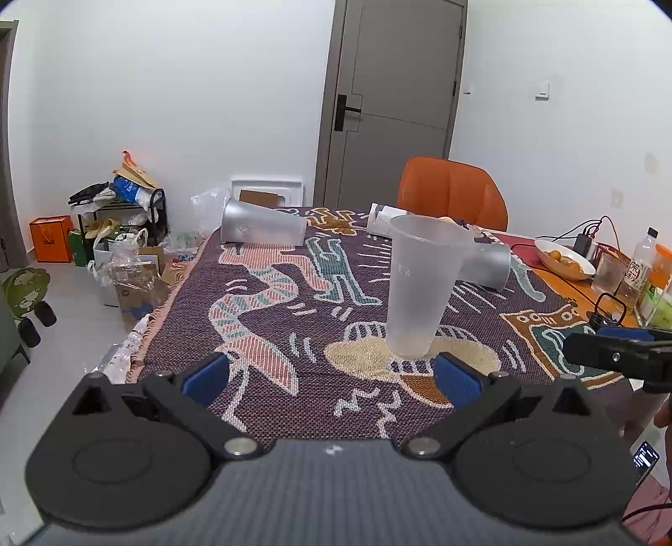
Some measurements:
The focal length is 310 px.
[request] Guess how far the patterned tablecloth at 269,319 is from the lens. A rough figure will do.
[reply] 38 cm.
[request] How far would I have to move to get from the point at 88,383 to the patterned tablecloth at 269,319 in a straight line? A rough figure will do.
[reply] 31 cm.
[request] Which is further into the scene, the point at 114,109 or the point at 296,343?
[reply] The point at 114,109.
